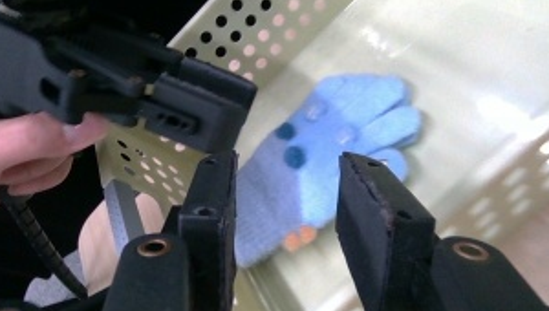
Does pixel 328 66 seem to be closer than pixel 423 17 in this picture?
No

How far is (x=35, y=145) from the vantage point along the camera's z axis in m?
0.169

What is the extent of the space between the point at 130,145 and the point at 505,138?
230mm

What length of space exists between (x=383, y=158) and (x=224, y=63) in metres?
0.138

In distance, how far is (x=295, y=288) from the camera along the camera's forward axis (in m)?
0.228

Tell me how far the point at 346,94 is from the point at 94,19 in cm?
14.9

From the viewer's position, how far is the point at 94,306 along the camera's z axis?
6.4cm

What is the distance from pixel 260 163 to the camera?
24.3 centimetres

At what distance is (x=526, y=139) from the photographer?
11.8 centimetres

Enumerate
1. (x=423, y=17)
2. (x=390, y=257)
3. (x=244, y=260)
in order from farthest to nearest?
(x=423, y=17) > (x=244, y=260) > (x=390, y=257)

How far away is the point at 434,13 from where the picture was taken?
0.259 metres

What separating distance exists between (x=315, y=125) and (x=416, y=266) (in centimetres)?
17.0

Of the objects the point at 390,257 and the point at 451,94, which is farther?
the point at 451,94

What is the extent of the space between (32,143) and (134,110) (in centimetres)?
5.1

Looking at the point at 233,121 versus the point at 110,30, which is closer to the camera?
the point at 233,121

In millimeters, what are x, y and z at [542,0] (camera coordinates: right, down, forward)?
(144, -83, 222)

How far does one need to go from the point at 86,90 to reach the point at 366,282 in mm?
120

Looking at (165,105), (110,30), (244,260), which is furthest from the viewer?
(244,260)

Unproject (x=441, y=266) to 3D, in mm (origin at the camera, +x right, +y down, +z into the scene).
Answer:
(28, 19, 69)

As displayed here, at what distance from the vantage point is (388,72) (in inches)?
10.18

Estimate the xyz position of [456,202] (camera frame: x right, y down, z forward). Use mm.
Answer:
(54, 14, 121)

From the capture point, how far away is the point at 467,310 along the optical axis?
58 mm

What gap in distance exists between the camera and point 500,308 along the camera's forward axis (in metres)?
0.058
